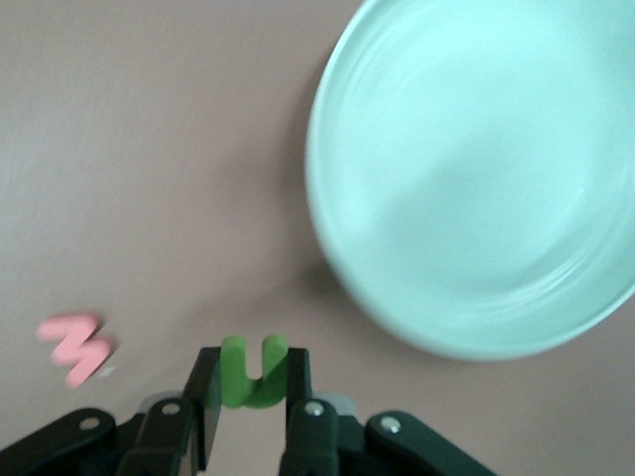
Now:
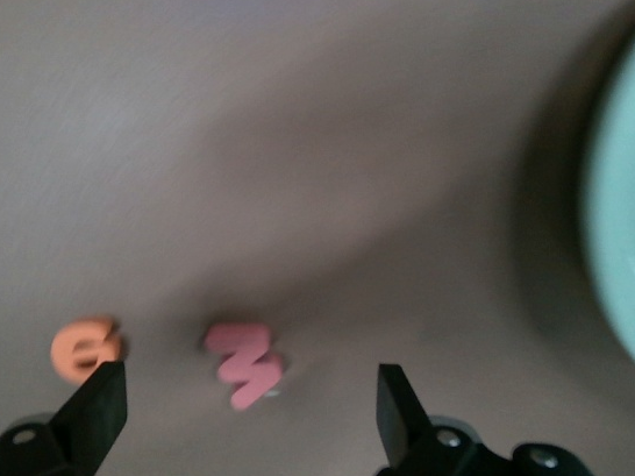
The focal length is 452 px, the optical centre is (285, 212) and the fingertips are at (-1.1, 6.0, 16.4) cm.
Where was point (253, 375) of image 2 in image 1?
[82, 355]
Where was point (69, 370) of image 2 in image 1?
out of view
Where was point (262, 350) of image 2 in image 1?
[88, 333]
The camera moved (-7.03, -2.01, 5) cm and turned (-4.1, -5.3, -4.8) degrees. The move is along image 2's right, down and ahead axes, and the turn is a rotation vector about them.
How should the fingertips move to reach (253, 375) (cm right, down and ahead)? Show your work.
In image 1: (82, 355)
Lens distortion: small
With the camera's turn undone = (82, 355) rotated by (4.1, 5.3, 4.8) degrees = (124, 301)
Parallax in x = 124 - 253 = -129 px
Pixels from centre = 124 - 285 = -161 px
Depth = (focal length * move right - pixels from centre * move ahead) / parallax = (452 * (-7.03) - (-161) * 5) / (-129) = (-3177.56 - (-805)) / (-129) = -2372.56 / (-129) = 18.4 cm
Right of the camera = (x - centre x) * depth / focal length = (253 - 285) * 18.4 / 452 = -1.3 cm
Down from the camera = (y - centre y) * depth / focal length = (375 - 212) * 18.4 / 452 = 6.6 cm
From the fingertips = (right, down, depth) - fingertips = (-1.3, 6.6, 18.4) - (-1.1, 6.0, 16.4) = (-0.2, 0.6, 2.0) cm
Would closing now pinch that exact spot? no
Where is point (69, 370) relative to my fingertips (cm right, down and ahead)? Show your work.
In image 1: out of view, so can't triangulate
Depth ~ 17.8 cm
Right of the camera = (x - centre x) * depth / focal length = (69 - 285) * 17.8 / 452 = -8.5 cm
Down from the camera = (y - centre y) * depth / focal length = (370 - 212) * 17.8 / 452 = 6.2 cm
From the fingertips = (right, down, depth) - fingertips = (-8.5, 6.2, 17.8) - (-1.1, 6.0, 16.4) = (-7.4, 0.2, 1.4) cm
Would closing now pinch that exact spot? no
